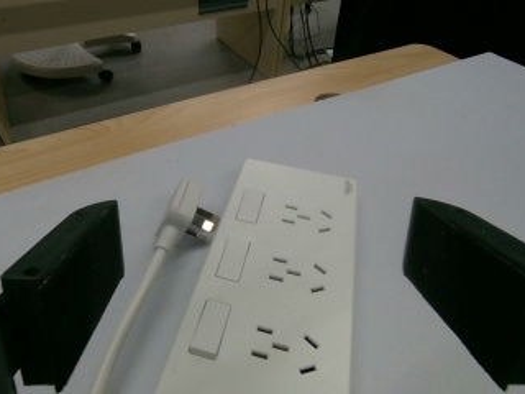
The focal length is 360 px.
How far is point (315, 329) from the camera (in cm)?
18.1
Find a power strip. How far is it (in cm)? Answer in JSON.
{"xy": [261, 342], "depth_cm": 17.5}
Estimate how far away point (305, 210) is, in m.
0.237
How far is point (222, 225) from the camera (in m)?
0.226
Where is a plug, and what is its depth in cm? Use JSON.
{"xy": [189, 220], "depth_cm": 22.3}
